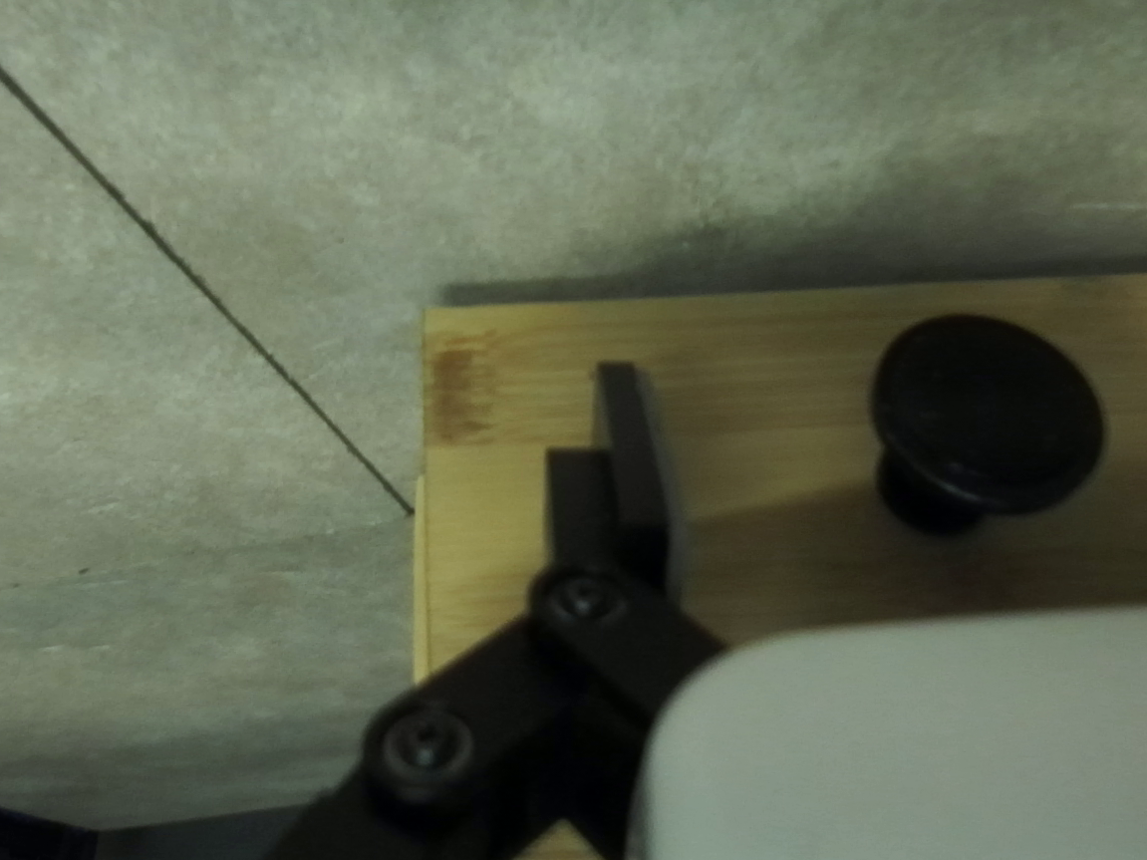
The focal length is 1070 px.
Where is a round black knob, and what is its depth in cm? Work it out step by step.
Position in the image: (987, 413)
Edges: (883, 443), (1089, 385)
Span in pixels = sqrt((1089 - 883)^2 + (443 - 385)^2) = 214 px
Real span ≈ 3.1 cm
Distance from the camera = focal length * real span / span in pixels = 1070 * 3.1 / 214 = 15.5 cm
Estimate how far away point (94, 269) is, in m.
0.182
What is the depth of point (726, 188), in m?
0.175
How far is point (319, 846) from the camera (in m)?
0.090
